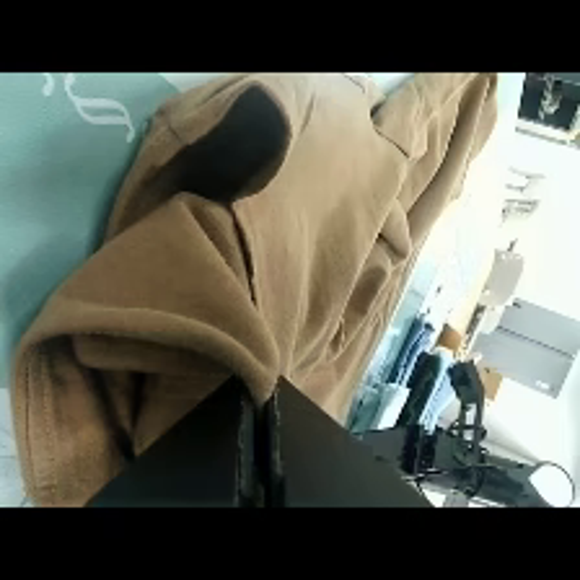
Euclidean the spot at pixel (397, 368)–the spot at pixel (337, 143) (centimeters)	93.9
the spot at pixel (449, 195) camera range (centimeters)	61.3
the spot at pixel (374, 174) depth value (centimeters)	32.5
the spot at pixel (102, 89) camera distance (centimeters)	17.2
